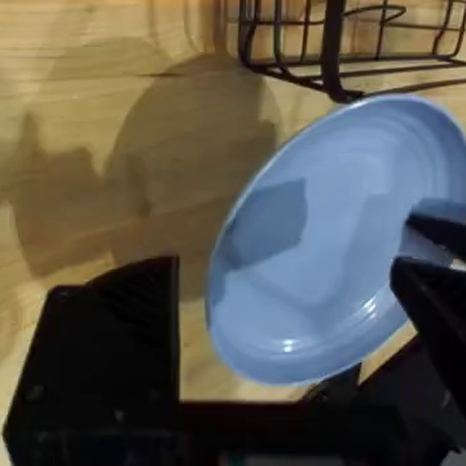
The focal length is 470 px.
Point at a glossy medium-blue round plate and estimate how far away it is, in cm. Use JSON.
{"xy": [303, 306], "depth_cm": 25.8}
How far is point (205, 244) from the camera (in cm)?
36.5
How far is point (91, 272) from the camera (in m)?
0.300
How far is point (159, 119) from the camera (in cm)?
29.9
